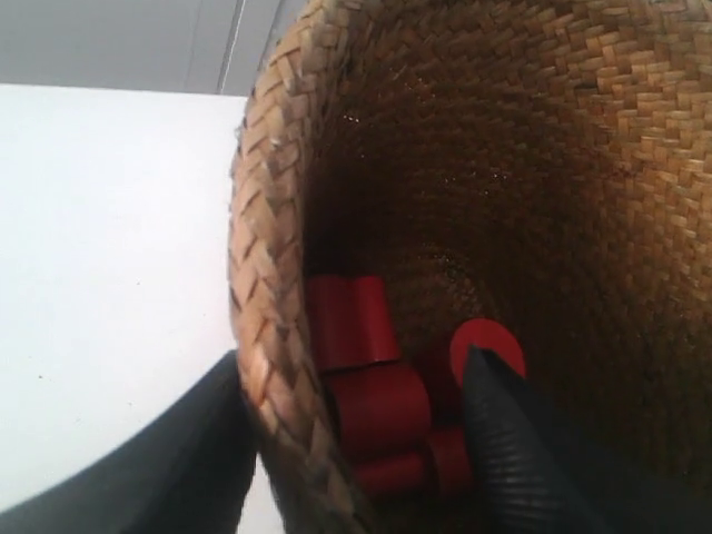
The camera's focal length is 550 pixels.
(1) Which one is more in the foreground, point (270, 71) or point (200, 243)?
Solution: point (270, 71)
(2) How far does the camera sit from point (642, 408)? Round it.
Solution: approx. 29 centimeters
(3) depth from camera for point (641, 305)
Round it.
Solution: approx. 29 centimeters
